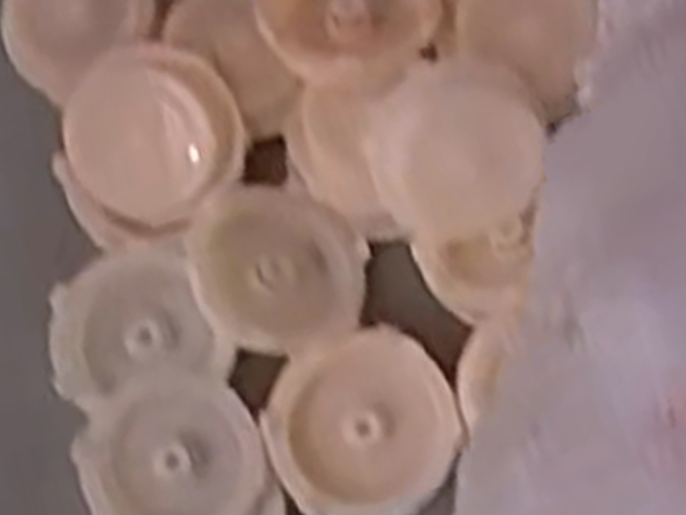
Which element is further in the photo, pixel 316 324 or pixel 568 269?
pixel 316 324

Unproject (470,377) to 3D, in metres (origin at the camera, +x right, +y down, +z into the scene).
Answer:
(0.040, 0.038, 0.477)

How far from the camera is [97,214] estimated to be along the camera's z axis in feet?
1.713

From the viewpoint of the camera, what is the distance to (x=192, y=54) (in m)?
0.508

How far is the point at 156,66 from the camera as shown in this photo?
0.505 metres

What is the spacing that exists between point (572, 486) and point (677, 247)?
0.059m

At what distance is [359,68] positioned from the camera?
48.2cm

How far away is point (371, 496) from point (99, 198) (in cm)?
13.2

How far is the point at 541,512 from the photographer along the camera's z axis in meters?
0.334

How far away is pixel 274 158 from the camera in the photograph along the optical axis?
20.64 inches

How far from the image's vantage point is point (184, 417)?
0.496 metres

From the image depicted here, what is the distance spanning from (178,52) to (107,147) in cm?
3.8

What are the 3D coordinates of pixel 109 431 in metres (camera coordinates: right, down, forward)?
(-0.073, 0.055, 0.499)

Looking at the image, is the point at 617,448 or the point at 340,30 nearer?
the point at 617,448

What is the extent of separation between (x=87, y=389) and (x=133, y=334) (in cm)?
2.3

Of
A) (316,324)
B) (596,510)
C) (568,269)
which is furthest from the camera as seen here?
(316,324)

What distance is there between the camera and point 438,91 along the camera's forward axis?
0.467 metres

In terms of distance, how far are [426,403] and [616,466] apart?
163mm

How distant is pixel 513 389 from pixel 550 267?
0.037 metres

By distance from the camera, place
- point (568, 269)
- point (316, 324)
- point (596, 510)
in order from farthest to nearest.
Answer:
point (316, 324)
point (568, 269)
point (596, 510)

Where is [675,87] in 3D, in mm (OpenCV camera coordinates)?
(82, -42, 372)

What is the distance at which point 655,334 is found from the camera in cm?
33.3
